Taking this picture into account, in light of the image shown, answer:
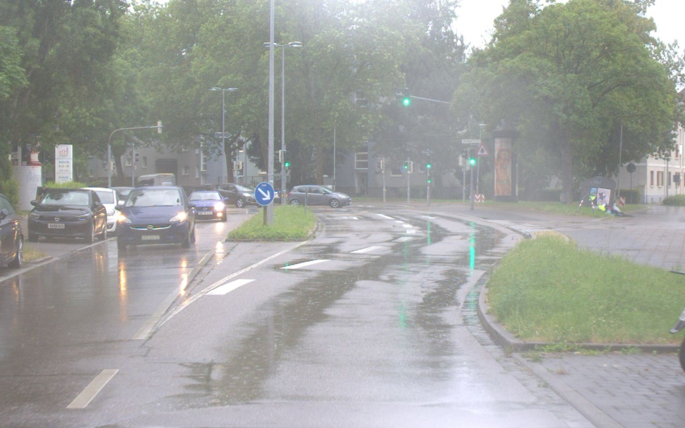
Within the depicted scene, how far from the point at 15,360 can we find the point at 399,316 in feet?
18.7

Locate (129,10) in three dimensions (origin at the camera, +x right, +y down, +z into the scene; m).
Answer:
(-8.54, -8.09, 58.90)

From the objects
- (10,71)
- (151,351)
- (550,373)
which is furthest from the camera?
(10,71)

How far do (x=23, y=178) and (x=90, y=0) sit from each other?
7.65 metres

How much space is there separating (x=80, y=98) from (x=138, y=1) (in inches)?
191

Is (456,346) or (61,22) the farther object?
(61,22)

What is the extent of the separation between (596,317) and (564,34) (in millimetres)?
60833

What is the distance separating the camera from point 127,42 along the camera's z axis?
58.9 meters

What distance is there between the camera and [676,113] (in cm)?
7415

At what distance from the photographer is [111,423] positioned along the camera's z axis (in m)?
9.33

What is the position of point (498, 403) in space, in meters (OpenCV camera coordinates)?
(1.13, 1.36, 10.68)

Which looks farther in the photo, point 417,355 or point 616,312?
point 616,312

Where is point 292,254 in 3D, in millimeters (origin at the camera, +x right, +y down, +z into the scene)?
(-1029, 828, 29993)

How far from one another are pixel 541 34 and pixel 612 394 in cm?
6275

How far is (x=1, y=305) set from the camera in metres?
23.9

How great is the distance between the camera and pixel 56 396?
10.5 m

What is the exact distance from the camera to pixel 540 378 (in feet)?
38.9

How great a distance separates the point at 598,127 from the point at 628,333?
62.2 m

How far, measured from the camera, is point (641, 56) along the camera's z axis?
74.6 m

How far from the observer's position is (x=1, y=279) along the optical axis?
78.8ft

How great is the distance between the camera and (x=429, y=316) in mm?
16917

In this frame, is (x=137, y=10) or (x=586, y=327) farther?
(x=137, y=10)

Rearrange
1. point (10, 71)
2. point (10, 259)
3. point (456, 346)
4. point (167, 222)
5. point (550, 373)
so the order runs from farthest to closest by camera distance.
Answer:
point (167, 222), point (10, 71), point (10, 259), point (456, 346), point (550, 373)
